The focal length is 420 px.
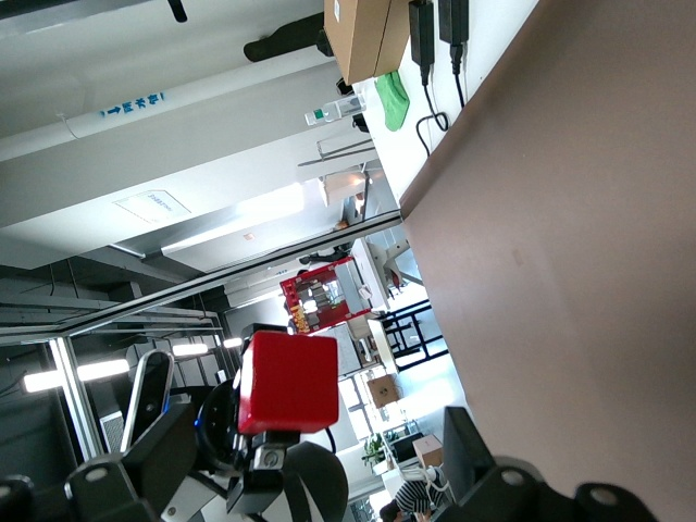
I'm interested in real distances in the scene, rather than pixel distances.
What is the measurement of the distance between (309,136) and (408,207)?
1.66 m

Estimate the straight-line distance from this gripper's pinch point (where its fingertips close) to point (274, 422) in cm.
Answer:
4.8

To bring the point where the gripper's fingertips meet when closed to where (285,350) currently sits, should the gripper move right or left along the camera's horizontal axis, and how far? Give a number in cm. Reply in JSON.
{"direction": "left", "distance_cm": 2.1}

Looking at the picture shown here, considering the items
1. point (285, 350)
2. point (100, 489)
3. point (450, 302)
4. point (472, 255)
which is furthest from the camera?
point (450, 302)

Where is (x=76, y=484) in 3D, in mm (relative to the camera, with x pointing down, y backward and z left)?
(53, -99, 65)

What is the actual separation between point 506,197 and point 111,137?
104.28 inches

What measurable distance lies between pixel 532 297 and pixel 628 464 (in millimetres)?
284

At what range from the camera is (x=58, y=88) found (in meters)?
2.51

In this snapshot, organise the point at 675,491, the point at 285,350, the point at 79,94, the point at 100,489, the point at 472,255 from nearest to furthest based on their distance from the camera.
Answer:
the point at 100,489, the point at 285,350, the point at 675,491, the point at 472,255, the point at 79,94

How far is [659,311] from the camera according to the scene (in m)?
0.47

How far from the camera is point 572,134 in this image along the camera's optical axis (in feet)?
1.68

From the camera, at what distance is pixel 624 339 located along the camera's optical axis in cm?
54.0

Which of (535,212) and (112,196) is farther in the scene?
(112,196)

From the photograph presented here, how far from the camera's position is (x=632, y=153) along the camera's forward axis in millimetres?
433

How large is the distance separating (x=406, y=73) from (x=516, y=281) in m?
0.54

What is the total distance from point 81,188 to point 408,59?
2.43m

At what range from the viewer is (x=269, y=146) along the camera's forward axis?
2.71 meters

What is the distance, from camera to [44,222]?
8.681ft

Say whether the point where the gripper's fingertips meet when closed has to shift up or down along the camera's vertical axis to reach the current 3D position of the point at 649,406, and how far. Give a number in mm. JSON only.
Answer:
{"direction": "down", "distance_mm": 124}

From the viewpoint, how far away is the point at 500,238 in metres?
0.79

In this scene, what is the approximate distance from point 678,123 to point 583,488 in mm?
406

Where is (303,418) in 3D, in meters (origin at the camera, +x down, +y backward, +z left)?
(0.075, -0.202, 0.023)

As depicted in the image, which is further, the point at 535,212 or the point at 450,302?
the point at 450,302

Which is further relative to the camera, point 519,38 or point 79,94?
point 79,94

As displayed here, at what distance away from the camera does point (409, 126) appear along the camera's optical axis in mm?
1070

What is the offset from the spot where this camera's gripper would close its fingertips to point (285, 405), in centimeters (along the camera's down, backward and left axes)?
(0.8, -3.7, 2.1)

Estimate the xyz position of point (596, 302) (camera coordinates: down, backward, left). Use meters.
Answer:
(0.055, -0.572, -0.336)
